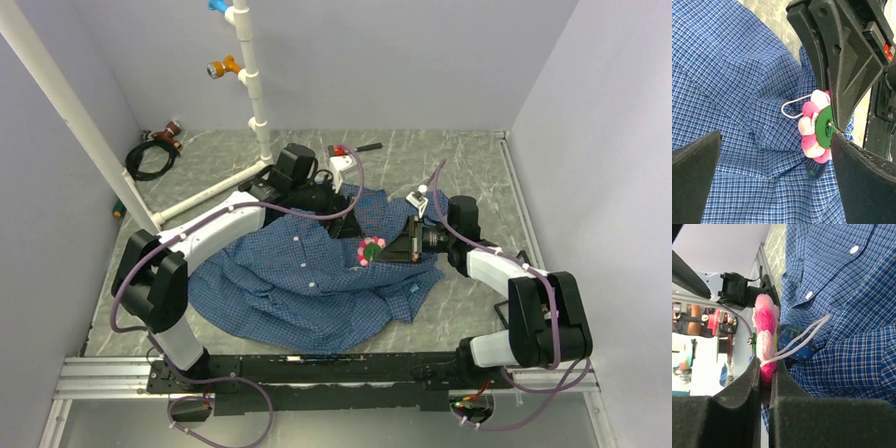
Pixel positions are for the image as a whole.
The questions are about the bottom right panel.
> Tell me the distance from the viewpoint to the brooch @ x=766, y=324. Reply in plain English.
About 11.2 centimeters from the camera.
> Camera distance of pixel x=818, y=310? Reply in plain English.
27.5 centimeters.
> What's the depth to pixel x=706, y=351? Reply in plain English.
Close to 303.9 centimeters.
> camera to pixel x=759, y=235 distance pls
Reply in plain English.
It's about 73.8 centimeters away.
